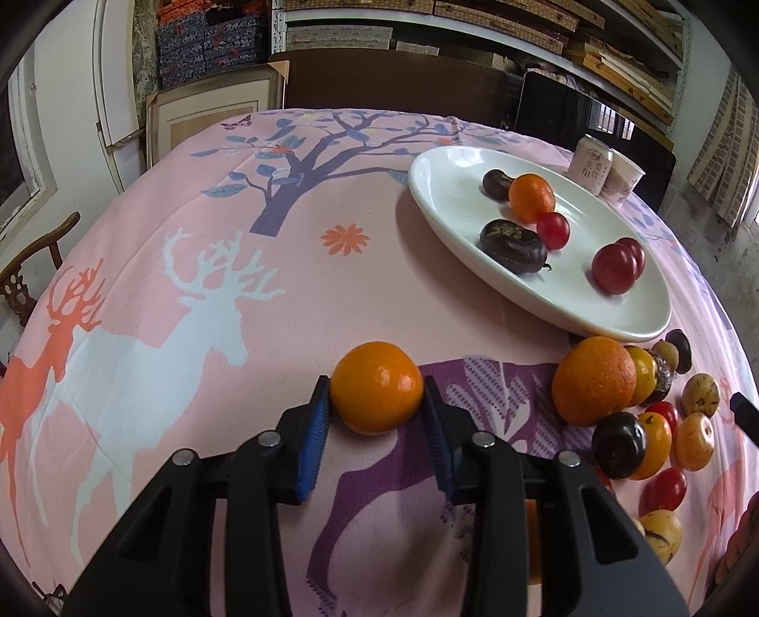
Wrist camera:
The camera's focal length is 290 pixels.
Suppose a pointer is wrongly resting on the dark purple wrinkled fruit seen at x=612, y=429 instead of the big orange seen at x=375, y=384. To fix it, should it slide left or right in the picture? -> left
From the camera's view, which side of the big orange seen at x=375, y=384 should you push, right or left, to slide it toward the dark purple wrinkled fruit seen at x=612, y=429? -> left
